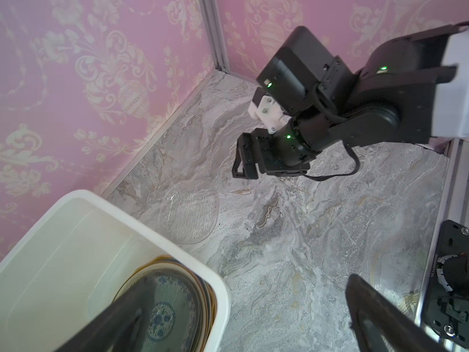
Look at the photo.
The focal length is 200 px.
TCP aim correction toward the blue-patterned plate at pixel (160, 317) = left: 15.6 cm, then down: 28.3 cm
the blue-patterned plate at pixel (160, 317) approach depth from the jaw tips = 14.6 cm
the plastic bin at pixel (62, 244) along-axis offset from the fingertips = 19.8 cm
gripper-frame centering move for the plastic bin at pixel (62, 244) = left: 32.3 cm, then down: 17.0 cm
